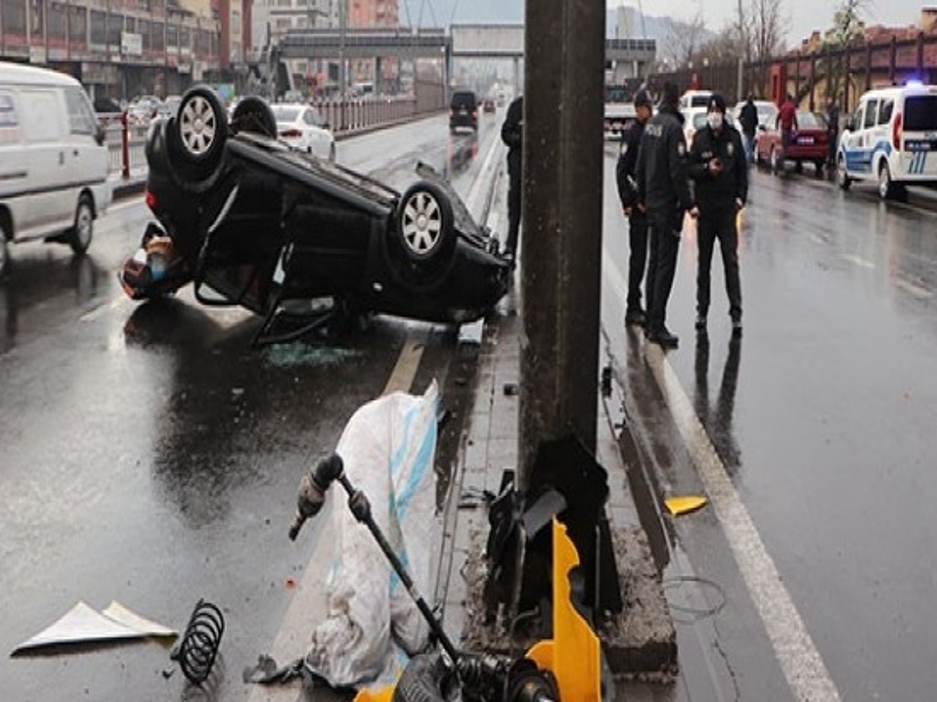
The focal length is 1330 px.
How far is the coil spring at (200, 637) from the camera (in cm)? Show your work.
Edges: (219, 607), (184, 677)
Real size ~ 28.7 cm
Apparent size = sqrt((219 - 184)**2 + (677 - 607)**2) = 78 px
Depth = focal length * real size / apparent size = 1330 * 28.7 / 78 = 489.4 cm
